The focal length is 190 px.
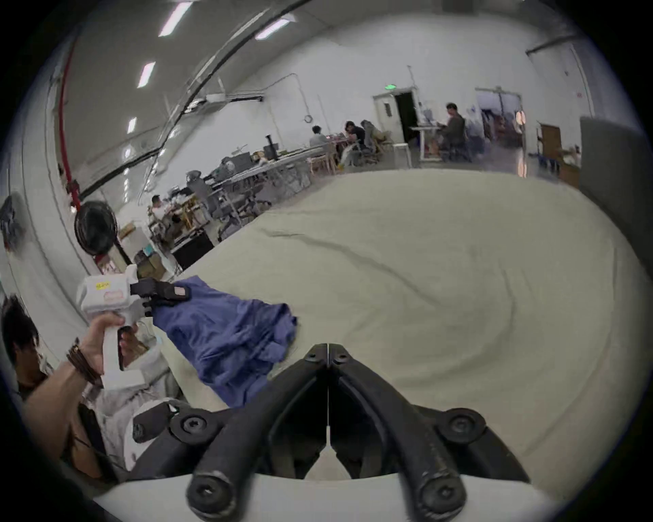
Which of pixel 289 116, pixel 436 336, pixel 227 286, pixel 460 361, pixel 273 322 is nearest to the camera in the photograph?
pixel 460 361

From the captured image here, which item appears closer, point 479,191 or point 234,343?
point 234,343

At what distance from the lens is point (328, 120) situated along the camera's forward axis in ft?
19.897

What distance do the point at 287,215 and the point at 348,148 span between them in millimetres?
4233

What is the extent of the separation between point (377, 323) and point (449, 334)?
118mm

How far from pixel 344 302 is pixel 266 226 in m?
0.610

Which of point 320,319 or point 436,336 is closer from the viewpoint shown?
point 436,336

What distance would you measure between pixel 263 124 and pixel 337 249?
966.3cm

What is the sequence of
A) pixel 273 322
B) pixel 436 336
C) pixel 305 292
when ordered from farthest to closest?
pixel 305 292 > pixel 273 322 > pixel 436 336

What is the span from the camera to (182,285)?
316 millimetres

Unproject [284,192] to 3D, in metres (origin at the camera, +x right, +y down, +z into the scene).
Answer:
(-0.282, -0.462, 1.230)

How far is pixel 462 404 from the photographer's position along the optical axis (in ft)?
0.506

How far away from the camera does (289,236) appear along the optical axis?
0.667m

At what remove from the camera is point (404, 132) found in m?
5.208

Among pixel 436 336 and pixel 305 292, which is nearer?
pixel 436 336

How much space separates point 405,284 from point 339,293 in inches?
5.24

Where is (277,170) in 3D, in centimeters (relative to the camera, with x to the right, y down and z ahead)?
(-32.5, -60.8, 117.4)

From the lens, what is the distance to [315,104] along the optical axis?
5811mm

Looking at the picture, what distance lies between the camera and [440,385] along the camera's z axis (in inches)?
7.43

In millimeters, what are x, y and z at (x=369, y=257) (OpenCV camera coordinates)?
(102, -8, 451)

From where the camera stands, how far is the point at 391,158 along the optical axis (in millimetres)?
4380

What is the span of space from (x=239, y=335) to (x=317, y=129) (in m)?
5.391

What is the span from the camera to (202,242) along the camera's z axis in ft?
5.150
